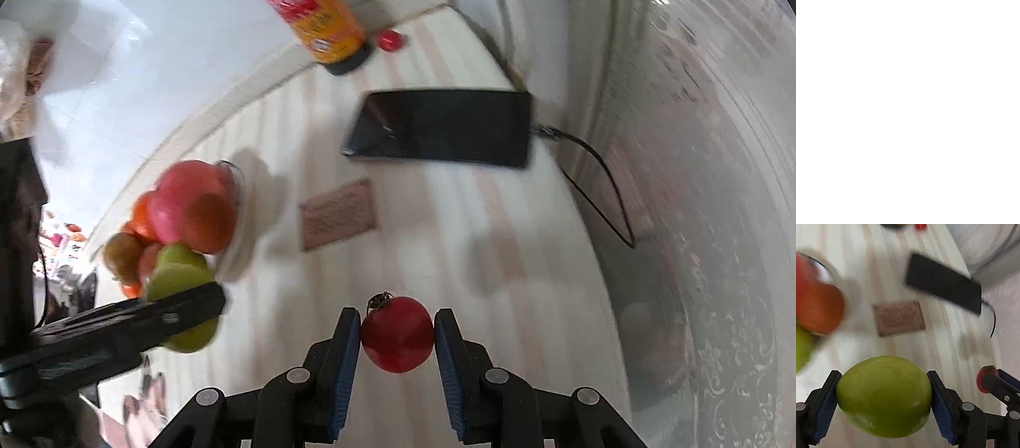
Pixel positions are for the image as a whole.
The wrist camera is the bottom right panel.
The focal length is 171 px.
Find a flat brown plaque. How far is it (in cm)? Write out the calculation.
Location: (899, 318)
Endpoints: (896, 302), (901, 333)
Apparent span = sqrt((901 - 896)**2 + (333 - 302)**2) = 31 px
Actual span ~ 4.8 cm
Depth = focal length * actual span / apparent span = 171 * 4.8 / 31 = 26.5 cm
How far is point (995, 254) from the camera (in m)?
0.28
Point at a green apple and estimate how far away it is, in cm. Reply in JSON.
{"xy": [885, 396], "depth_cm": 7.9}
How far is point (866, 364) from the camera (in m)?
0.10
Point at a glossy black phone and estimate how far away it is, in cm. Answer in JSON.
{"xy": [943, 286], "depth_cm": 26.7}
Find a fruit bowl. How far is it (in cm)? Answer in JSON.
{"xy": [823, 271], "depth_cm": 20.8}
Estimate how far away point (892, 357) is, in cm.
10.0
